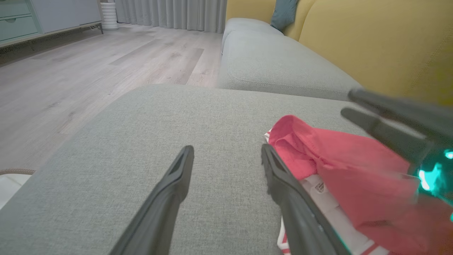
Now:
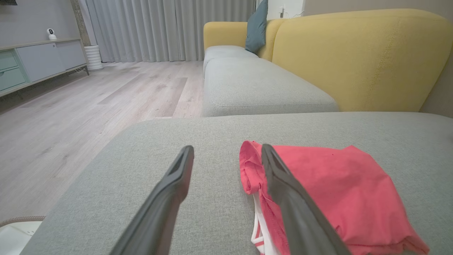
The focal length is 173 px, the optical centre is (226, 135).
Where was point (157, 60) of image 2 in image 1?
[174, 27]
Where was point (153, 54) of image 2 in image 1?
[171, 20]
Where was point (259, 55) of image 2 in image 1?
[286, 33]
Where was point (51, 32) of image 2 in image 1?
out of view
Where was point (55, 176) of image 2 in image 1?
[59, 132]
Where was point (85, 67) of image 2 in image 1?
[99, 25]
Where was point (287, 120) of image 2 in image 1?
[319, 104]
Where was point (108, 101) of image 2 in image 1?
[120, 63]
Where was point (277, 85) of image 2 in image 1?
[306, 65]
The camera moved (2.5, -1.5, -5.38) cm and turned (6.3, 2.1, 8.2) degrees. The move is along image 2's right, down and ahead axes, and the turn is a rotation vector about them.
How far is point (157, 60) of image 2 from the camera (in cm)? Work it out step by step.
Match in image 1: (174, 27)
Lens distortion: small
Corrected for the turn = (174, 27) rotated by (-6.3, -2.1, -8.2) degrees = (157, 59)
Parallax in y = 59 - 60 = -1 px, too small to triangulate
Estimated depth ~ 348.2 cm
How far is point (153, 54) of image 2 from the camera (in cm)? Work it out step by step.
Match in image 1: (171, 20)
Lens distortion: small
Corrected for the turn = (171, 20) rotated by (-6.3, -2.1, -8.2) degrees = (154, 53)
Parallax in x = 154 - 153 = 1 px, too small to triangulate
Estimated depth ~ 342.3 cm
